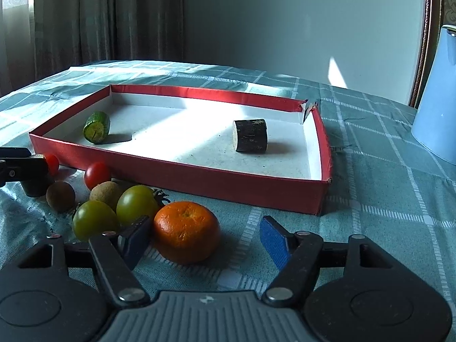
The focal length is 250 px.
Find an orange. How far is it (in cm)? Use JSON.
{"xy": [187, 229], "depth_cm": 14.5}
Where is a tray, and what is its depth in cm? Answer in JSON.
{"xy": [170, 138], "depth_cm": 29.7}
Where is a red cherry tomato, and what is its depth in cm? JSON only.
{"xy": [97, 173], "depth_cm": 20.6}
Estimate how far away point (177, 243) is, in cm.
14.1
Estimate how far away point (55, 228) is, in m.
0.169
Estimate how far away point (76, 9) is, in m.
0.811
